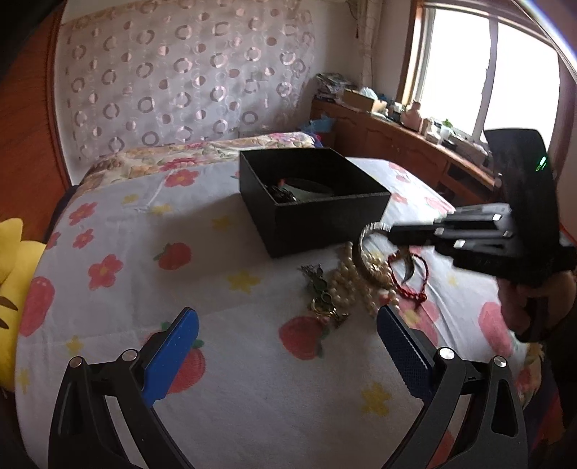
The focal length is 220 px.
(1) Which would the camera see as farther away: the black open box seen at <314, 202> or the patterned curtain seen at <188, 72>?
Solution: That's the patterned curtain.
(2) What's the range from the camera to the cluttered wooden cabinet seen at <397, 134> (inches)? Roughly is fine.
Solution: Looks like 49 inches.
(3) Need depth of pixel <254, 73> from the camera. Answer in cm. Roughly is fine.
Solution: Its depth is about 150 centimetres.
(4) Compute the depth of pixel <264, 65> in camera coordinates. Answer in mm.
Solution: It's roughly 1474 millimetres from the lens.
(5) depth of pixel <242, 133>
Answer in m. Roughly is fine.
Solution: The depth is 1.88 metres.
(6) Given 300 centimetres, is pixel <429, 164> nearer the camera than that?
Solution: Yes
